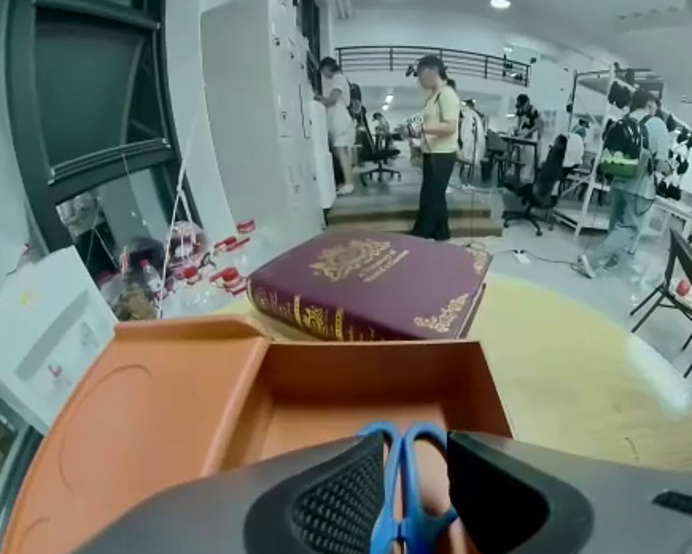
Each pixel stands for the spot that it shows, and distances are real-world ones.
* **spatial distance pixel column 476, row 234 to pixel column 606, row 397:** 2.32 m.
* **open orange cardboard box (x, y):** column 374, row 387
